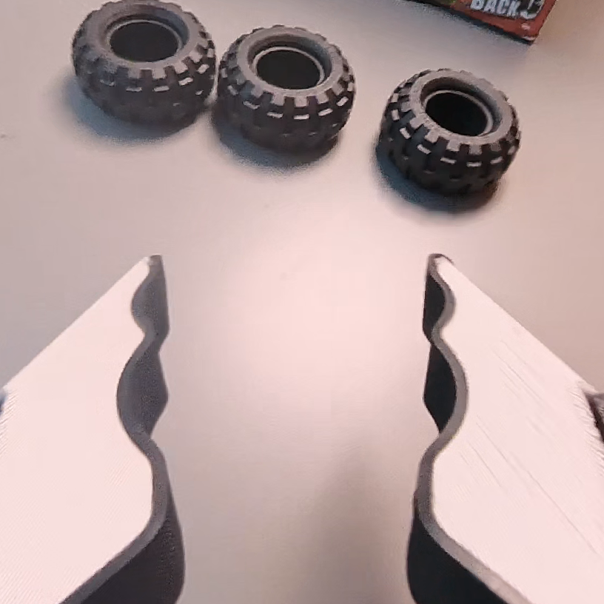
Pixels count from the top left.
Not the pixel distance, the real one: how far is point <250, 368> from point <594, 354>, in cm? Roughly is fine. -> 12 cm
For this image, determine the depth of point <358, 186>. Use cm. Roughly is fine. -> 24 cm
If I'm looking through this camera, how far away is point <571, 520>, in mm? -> 72 mm
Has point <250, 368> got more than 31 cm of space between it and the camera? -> no
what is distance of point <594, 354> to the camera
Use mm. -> 216 mm
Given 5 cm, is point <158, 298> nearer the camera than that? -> no
